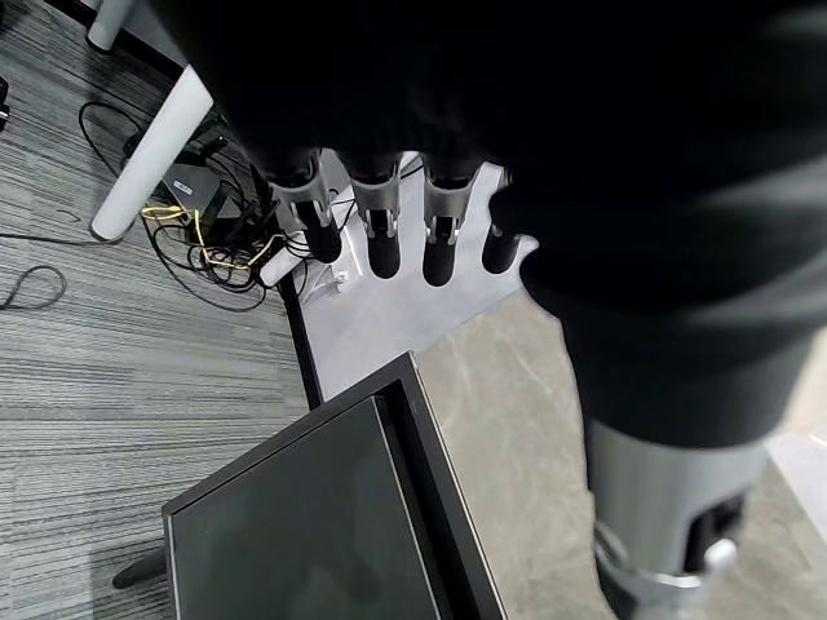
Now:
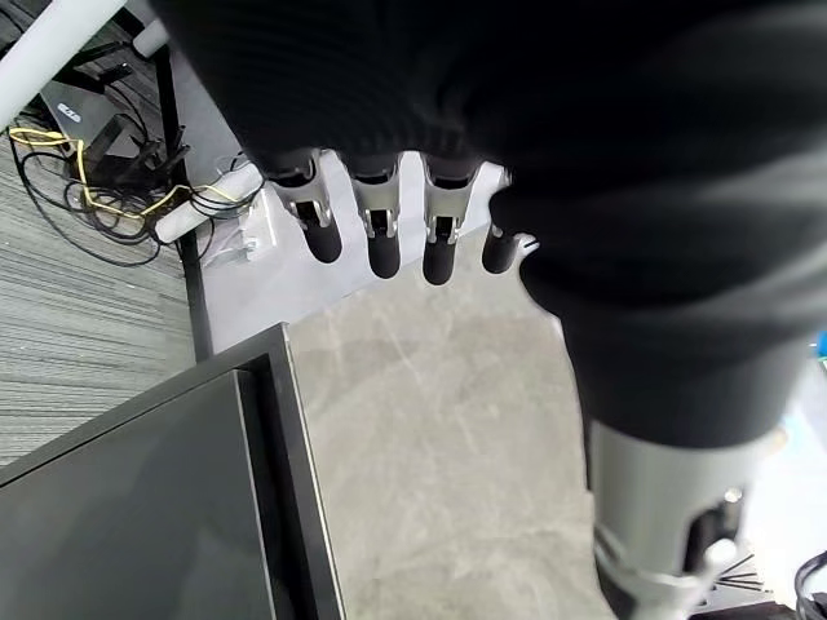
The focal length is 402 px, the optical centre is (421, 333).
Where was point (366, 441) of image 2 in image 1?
[503, 452]
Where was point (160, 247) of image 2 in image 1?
[266, 291]
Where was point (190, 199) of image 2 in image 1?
[286, 245]
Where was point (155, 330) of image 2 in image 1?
[270, 364]
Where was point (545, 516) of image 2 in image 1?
hidden
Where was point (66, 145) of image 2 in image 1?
[184, 215]
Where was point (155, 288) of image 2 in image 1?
[266, 327]
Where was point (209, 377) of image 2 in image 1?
[352, 403]
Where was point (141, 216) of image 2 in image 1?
[248, 266]
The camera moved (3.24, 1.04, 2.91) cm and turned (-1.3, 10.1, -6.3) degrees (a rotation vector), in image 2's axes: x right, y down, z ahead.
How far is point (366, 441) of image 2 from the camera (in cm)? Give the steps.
Same point in image 1: (503, 452)
Lens distortion: small
With the camera's turn undone = (503, 452) rotated by (1.3, -10.1, 6.3) degrees = (418, 444)
Shift in x = 418 - 366 = 52 px
Pixels from centre = 418 - 421 = -3 px
Depth = (focal length × move right - pixels from centre × move ahead) / shift = (402 × 3.24 - (-3) × 2.91) / 52 = (1302.48 - (-8.73)) / 52 = 1311.21 / 52 = 25.2 cm
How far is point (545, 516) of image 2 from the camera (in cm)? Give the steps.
Same point in image 1: hidden, so can't triangulate
Depth by eye ≈ 20.5 cm
